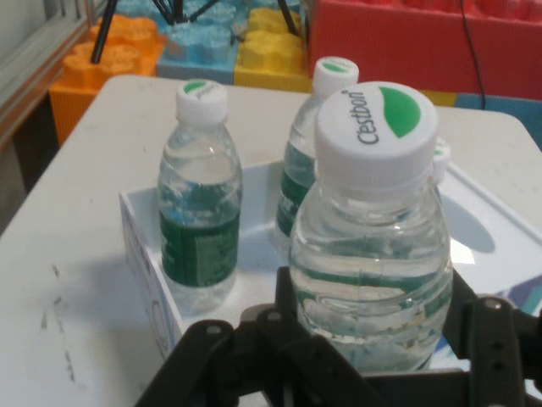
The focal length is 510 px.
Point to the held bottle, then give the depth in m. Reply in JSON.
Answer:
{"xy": [373, 246], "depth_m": 0.144}

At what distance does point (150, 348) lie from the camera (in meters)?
0.389

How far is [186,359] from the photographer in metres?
0.118

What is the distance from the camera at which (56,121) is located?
0.896 m

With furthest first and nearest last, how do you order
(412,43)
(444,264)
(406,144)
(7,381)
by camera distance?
(412,43) → (7,381) → (444,264) → (406,144)

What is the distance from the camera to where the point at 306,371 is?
0.342 ft

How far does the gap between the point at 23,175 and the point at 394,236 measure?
0.971 metres

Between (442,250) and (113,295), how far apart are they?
0.334 metres

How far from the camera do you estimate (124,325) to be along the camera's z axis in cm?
40.2

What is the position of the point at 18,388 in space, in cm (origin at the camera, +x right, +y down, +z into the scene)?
(-17.3, 12.7, 35.3)

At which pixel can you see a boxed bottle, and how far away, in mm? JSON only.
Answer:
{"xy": [198, 203], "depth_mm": 345}

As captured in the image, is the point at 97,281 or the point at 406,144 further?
the point at 97,281

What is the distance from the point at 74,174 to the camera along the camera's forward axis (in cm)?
54.3

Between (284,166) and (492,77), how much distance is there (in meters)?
0.763

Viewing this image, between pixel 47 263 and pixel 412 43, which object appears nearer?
pixel 47 263

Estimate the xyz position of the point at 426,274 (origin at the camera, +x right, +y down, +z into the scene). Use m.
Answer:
(0.044, 0.021, 0.148)

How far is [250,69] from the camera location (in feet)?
3.322

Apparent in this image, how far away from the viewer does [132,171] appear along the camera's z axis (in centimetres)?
55.8

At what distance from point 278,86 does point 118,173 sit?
534 millimetres
